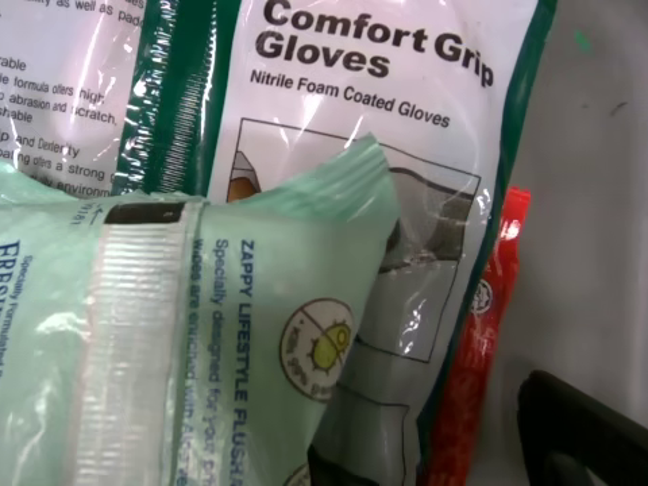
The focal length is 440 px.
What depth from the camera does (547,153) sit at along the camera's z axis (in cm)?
10.7

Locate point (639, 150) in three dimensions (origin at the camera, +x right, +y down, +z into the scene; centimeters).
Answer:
(7.5, -2.2, 10.9)

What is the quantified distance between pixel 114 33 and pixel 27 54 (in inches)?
0.72

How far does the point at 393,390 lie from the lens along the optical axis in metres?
0.081

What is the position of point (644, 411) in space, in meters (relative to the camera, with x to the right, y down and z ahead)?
(0.074, 0.039, 0.106)

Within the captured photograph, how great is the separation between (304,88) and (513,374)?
0.265 ft

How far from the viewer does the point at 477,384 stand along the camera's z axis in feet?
0.323

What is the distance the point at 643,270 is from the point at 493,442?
0.176 ft

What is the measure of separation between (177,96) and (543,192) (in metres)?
0.085

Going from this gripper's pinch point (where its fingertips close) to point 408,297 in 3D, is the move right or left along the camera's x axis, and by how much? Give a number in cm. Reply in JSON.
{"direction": "right", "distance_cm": 2.3}

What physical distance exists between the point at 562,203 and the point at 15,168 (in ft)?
0.392

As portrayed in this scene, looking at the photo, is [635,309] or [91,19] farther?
[635,309]

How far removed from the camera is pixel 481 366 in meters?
0.098

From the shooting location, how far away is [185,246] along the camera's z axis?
0.061 m

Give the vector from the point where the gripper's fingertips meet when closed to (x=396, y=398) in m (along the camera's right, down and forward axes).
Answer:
(0.021, -0.005, -0.013)

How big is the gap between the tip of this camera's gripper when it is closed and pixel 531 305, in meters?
0.061

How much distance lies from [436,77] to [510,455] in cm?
8.6

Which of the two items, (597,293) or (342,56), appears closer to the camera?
(342,56)

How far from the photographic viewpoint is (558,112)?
0.352ft

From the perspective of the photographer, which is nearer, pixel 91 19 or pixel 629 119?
pixel 91 19

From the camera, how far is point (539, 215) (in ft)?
0.350

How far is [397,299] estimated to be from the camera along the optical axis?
3.17 inches

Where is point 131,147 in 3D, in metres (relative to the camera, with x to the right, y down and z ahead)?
(-0.037, -0.018, 0.083)

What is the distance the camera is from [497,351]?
10.6 cm
